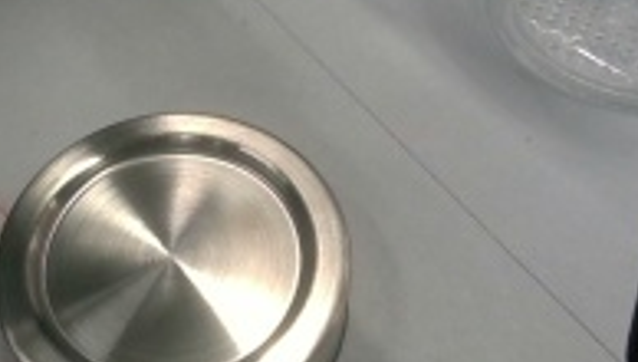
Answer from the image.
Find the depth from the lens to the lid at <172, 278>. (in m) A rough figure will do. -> ~0.14 m
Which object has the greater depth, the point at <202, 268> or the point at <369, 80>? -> The point at <369, 80>
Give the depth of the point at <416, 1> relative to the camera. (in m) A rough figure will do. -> ~0.21 m
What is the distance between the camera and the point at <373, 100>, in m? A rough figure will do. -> ~0.19 m
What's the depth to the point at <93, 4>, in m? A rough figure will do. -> ~0.21 m
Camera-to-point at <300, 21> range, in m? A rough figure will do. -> ~0.21 m
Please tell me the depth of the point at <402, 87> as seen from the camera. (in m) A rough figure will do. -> ~0.19 m
